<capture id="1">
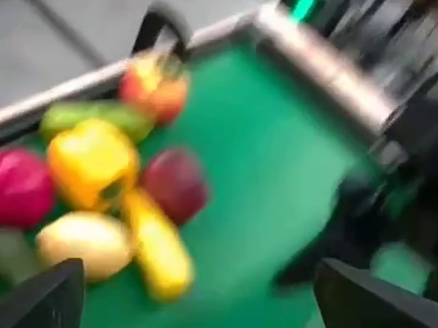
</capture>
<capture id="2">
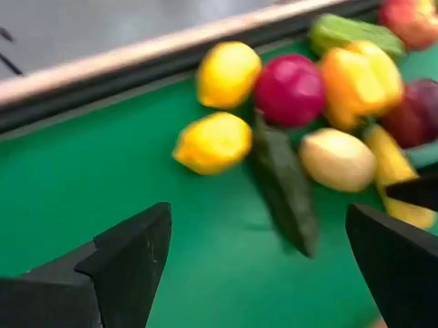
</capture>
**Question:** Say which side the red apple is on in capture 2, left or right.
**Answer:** right

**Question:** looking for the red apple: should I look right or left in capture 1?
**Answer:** left

